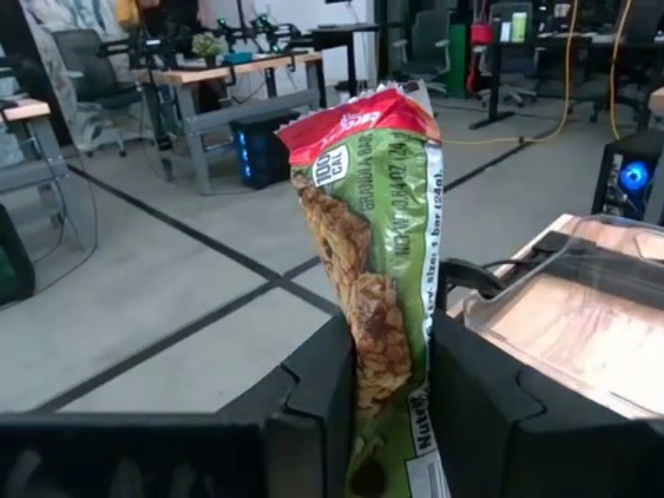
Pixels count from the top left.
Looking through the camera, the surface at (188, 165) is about 3.98m away.
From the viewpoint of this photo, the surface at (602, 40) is 3.06m away.
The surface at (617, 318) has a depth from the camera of 0.47m.
